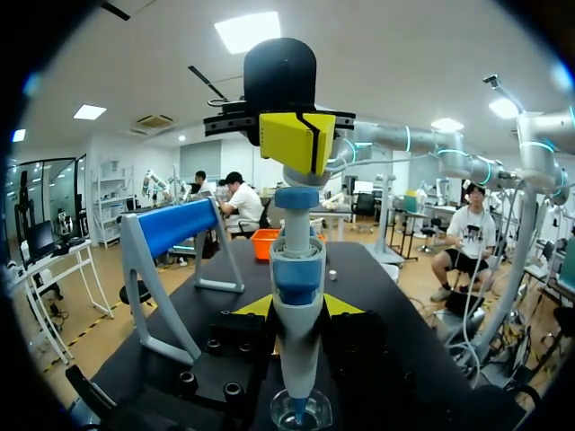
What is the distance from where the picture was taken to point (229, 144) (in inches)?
210.53

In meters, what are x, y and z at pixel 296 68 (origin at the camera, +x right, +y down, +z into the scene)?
(-0.001, -0.139, 0.128)

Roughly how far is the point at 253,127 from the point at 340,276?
0.58 m

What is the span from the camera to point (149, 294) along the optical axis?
100.4 cm

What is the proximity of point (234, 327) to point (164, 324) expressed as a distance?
1.382 ft

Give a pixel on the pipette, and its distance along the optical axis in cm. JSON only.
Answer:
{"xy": [296, 279], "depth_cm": 8.5}

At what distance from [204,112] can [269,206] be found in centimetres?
259.2

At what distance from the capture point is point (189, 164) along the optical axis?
548.7 cm

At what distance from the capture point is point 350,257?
0.79 m

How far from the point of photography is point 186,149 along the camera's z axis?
17.626 ft

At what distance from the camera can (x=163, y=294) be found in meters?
0.22

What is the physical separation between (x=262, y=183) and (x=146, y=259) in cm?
553.8

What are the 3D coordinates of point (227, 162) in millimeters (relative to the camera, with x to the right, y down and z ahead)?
(-2157, -1962, 5464)

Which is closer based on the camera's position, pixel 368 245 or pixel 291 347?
pixel 291 347

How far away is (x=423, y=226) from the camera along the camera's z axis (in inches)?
148.48

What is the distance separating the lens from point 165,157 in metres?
4.82

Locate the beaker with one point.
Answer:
[318,414]

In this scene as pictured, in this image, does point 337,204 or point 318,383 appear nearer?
point 318,383

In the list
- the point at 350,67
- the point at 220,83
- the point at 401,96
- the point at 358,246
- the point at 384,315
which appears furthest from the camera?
the point at 401,96
